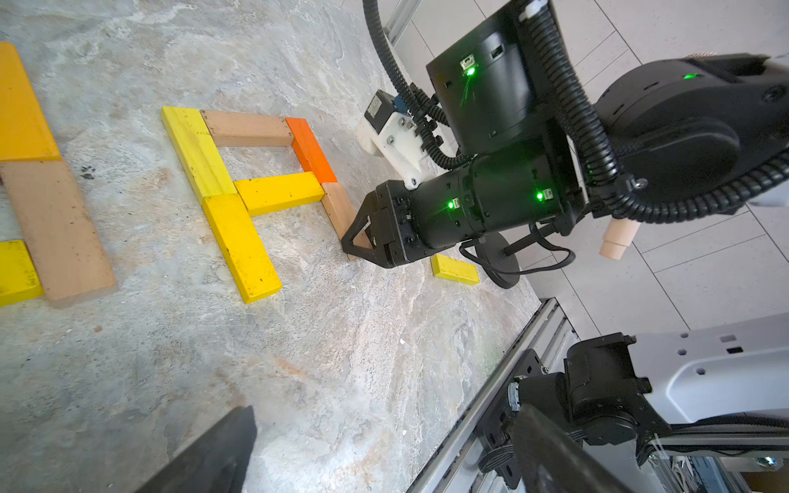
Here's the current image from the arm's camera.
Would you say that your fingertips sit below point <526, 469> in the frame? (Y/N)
N
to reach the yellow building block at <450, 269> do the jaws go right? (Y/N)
Y
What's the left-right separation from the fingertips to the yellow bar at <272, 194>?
0.11 metres left
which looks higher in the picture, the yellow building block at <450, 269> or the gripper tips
the yellow building block at <450, 269>
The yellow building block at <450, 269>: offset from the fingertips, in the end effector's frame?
0.10 metres right, 0.11 metres down, 0.29 metres forward
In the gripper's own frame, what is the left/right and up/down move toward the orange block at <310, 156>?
0.08 metres left, 0.04 metres up
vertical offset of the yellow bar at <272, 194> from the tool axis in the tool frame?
0.02 metres up
